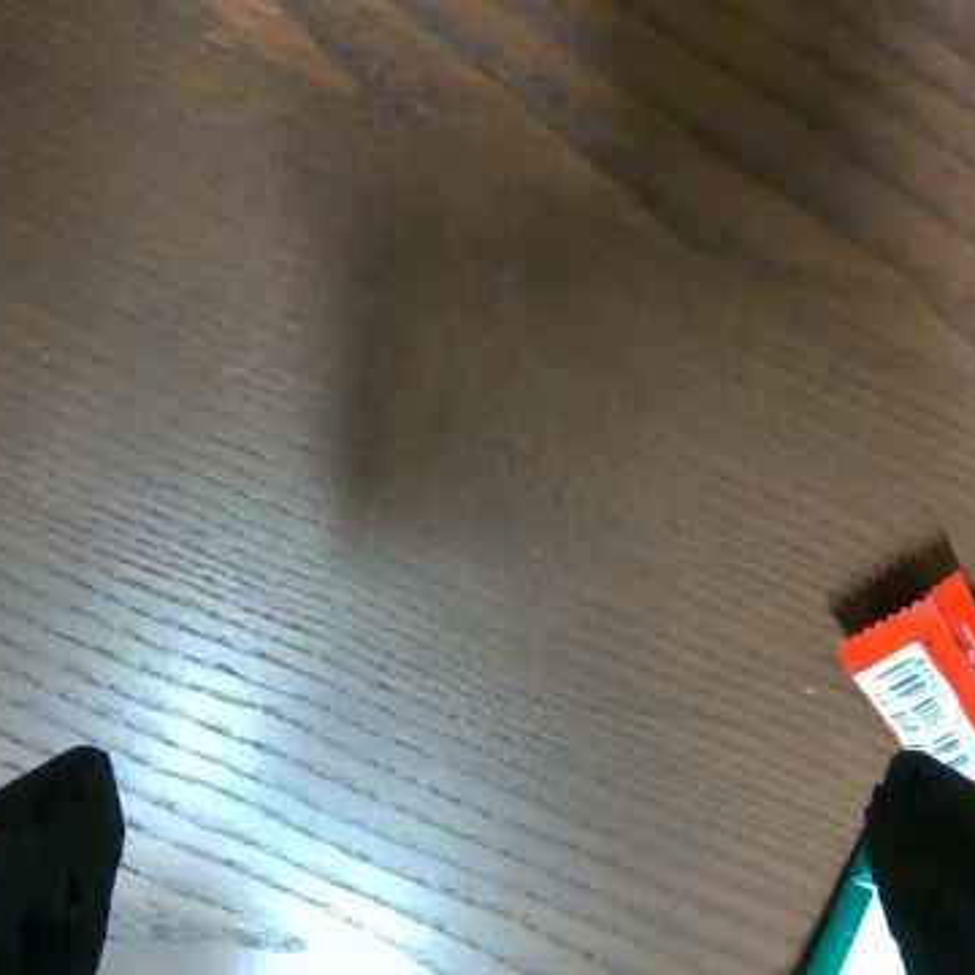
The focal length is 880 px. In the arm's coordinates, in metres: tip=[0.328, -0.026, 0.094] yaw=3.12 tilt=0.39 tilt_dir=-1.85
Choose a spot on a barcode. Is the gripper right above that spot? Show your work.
Barcode: at (911, 694)
Going straight down, the gripper lands at: (436, 601)
Error right in the image ≈ 0.102 m
Error up in the image ≈ -0.019 m
Image right, in the arm's axes = (cos(yaw), sin(yaw)) = (cos(3.12), sin(3.12)) = (-1.000, 0.022)
Image up, in the arm's axes = (-sin(yaw), cos(yaw)) = (-0.022, -1.000)
Move = error right · image right + error up · image up = 0.102 · (-1.000, 0.022) + (-0.019) · (-0.022, -1.000) = (-0.102, 0.021) m
Goal = tip + move = (0.328, -0.026) + (-0.102, 0.021) = (0.226, -0.005) m
Length of the move = √((-0.102)² + 0.021²) = 0.104 m
Lined up (within 0.02 m)? 0.104 ≥ 0.02, so no
